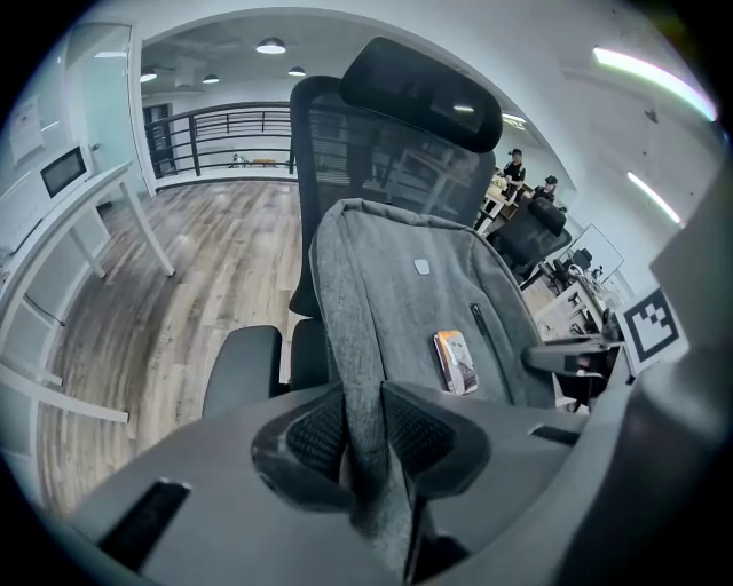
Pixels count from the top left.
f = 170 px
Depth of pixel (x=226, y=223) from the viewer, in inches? The camera is 50.3 in from pixel (x=226, y=223).
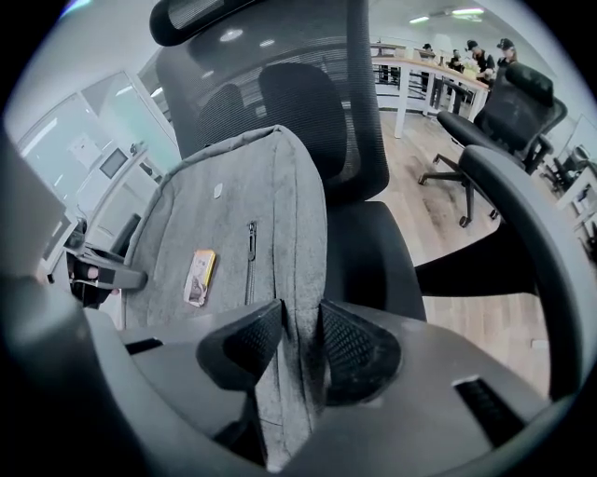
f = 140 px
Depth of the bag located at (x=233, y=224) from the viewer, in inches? The camera is 6.1 in from the bag located at (x=233, y=224).
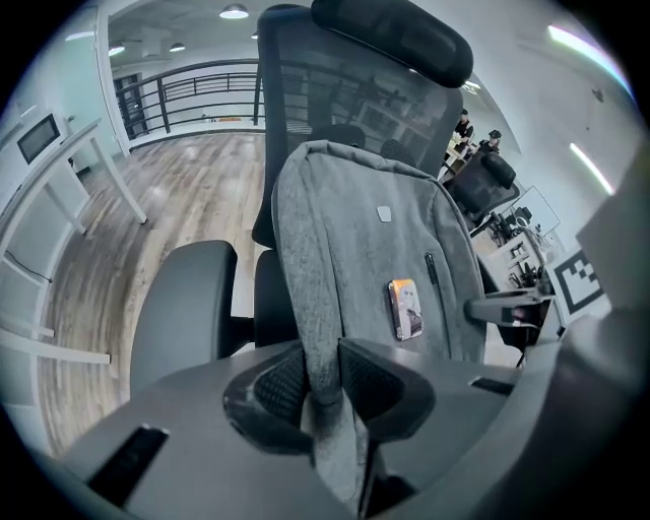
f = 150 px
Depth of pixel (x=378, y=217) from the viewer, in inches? The camera is 7.2 in from pixel (x=378, y=217).
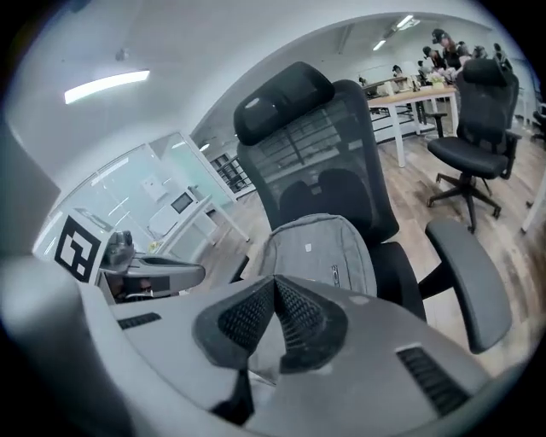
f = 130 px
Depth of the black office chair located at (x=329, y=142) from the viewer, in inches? The camera is 14.2 in from the black office chair located at (x=329, y=142).
